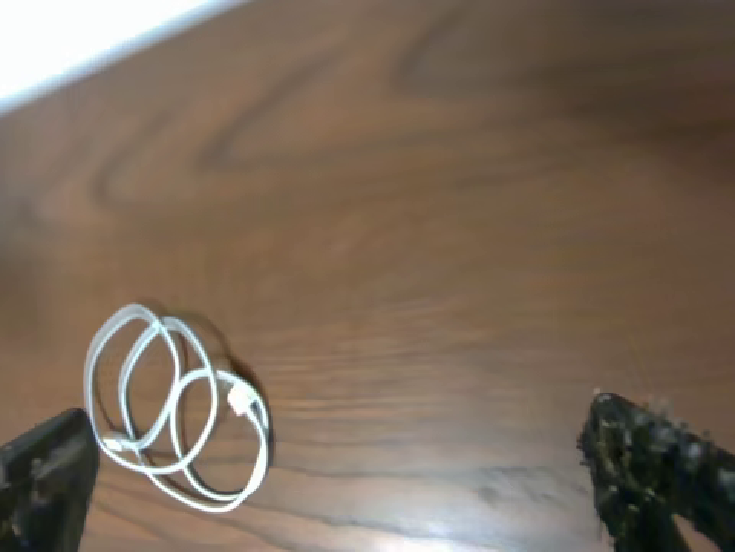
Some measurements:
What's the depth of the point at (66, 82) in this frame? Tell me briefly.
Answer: That's 14.7 inches.
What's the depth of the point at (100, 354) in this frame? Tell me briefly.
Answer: That's 13.4 inches.
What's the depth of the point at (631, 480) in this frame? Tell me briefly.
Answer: That's 3.3 inches.
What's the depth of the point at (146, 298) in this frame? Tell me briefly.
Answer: That's 12.9 inches.
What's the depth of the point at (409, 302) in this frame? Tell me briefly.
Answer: That's 10.3 inches.
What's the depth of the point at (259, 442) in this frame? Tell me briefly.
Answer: That's 11.4 inches.
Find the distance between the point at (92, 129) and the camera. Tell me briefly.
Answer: It's about 14.2 inches away.
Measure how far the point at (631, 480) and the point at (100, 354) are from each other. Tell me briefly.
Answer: Approximately 13.7 inches.
